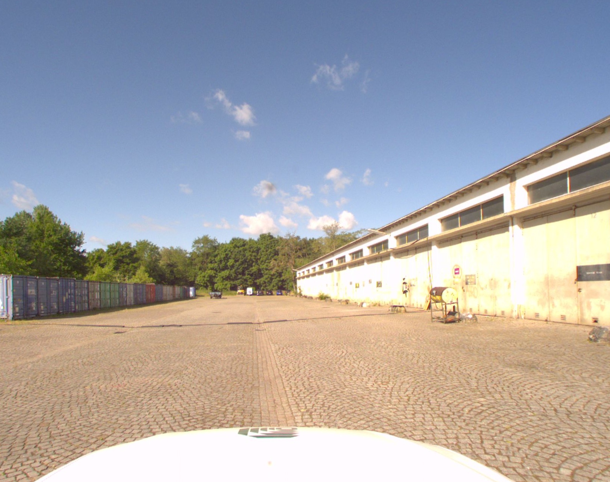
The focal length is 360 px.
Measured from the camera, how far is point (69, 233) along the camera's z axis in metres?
60.3

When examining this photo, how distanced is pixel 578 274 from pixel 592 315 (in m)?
1.27

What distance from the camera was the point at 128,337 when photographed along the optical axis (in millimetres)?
12031

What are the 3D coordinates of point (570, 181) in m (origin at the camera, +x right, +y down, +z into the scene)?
(8.19, -1.72, 12.84)

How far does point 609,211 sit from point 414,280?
12.4 meters

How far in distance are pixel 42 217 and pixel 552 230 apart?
72.8 m

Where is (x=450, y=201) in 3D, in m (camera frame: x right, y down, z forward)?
(6.94, -1.79, 19.25)

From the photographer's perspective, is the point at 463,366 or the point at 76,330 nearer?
the point at 463,366

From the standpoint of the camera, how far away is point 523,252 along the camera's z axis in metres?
14.4

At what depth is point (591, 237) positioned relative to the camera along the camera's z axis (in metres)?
11.9

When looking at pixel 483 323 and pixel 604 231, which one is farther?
pixel 483 323

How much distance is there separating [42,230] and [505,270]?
65.9 metres

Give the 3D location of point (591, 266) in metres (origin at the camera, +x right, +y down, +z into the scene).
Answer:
(8.31, 0.84, 11.80)

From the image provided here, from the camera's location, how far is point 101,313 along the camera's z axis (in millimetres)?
25651

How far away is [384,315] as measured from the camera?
57.2ft

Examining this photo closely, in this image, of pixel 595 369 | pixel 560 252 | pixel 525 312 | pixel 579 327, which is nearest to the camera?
pixel 595 369

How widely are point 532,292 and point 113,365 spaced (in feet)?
45.6

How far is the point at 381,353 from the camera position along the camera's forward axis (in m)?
8.10

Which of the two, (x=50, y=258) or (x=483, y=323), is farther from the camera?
(x=50, y=258)

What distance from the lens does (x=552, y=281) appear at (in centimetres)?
1305

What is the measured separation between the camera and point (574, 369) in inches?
242

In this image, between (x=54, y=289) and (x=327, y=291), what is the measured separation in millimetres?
32894

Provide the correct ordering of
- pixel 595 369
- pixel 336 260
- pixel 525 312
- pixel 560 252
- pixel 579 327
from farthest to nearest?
1. pixel 336 260
2. pixel 525 312
3. pixel 560 252
4. pixel 579 327
5. pixel 595 369
